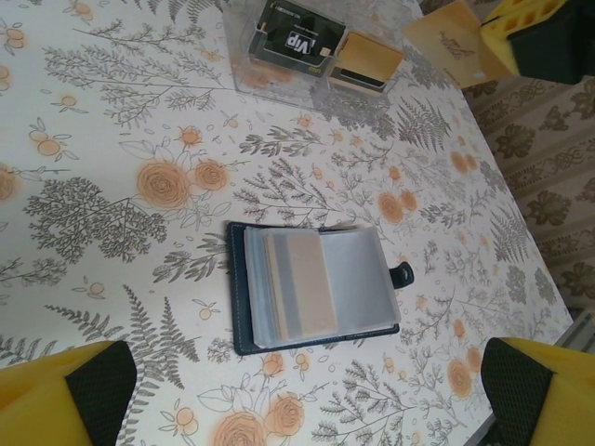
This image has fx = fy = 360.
What distance separates the spot at column 535, row 418 from the camera, in cm? Format: JSON

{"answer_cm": 7.4}

Which lies at a shorter distance from the camera: the spot at column 503, row 69 or the spot at column 474, row 119? Format: JSON

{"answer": "spot at column 503, row 69"}

Measure the spot at column 503, row 69 to the spot at column 319, row 317, straight line. Use cm. Format: JSON

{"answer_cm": 23.0}

At what distance from the camera does the spot at column 310, row 350 appear, in cm? Format: JSON

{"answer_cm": 30.2}

